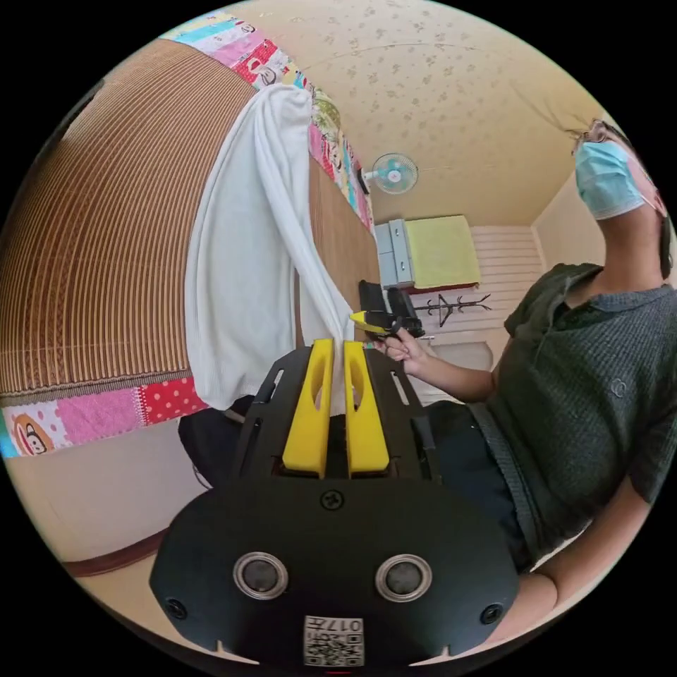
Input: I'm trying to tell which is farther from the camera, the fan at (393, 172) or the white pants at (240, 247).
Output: fan
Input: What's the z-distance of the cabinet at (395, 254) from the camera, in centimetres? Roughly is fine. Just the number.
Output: 222
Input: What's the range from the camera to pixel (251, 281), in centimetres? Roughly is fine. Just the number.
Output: 35
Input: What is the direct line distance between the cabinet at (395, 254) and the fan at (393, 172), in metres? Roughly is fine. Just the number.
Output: 1.10
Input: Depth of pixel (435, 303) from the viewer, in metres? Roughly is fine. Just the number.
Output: 2.49
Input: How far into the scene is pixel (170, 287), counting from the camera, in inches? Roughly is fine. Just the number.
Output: 9
